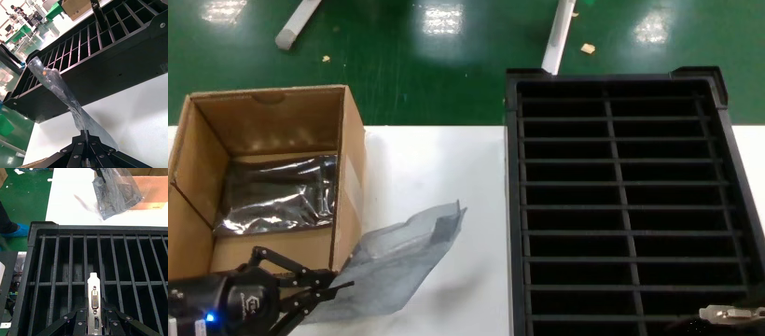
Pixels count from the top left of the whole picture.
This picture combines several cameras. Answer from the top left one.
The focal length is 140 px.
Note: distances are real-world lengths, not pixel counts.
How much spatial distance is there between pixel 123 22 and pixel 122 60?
0.158 meters

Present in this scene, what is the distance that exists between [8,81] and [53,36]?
6.363 ft

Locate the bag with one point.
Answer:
(65, 96)

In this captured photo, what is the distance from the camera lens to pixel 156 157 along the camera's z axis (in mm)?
276

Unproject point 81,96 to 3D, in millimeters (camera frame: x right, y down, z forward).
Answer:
(-9, 40, 444)

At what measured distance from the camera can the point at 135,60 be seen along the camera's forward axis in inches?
13.88

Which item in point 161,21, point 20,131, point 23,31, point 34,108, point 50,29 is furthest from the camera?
point 23,31

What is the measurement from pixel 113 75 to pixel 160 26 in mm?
155

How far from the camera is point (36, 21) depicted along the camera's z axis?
6.717 m

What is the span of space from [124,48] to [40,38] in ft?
18.052

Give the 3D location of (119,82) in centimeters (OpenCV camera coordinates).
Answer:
(10.2, -0.5, 40.3)

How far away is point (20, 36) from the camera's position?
20.774 feet

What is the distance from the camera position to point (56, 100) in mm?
455

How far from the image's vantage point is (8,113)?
249.4 cm

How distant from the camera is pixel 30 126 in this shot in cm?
183.6

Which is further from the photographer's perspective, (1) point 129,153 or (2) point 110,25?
(2) point 110,25

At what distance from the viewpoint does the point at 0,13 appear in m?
6.083

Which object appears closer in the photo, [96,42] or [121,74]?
[121,74]
